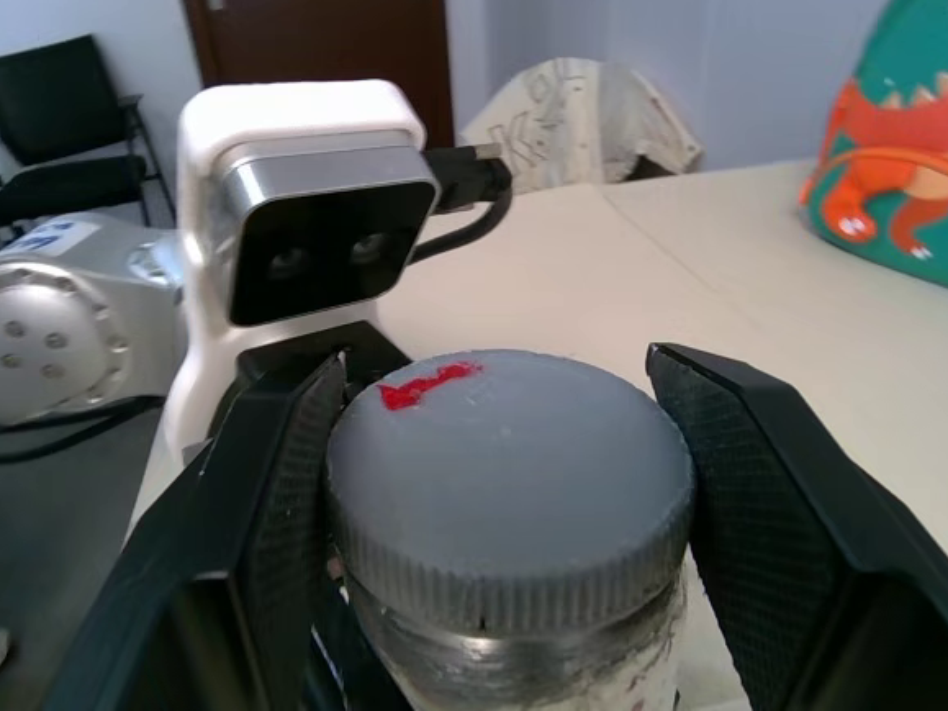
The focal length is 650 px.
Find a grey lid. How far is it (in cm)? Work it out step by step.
Pixel: (514, 502)
Opposite edges: (329, 493), (691, 493)
Size in pixels = 691 − 329 = 362 px
Actual size ≈ 4.3 cm
Depth = focal length × actual size ÷ size in pixels = 650 × 4.3 ÷ 362 = 7.7 cm
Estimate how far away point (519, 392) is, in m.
0.091
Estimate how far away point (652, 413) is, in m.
0.087
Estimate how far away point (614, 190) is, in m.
0.683
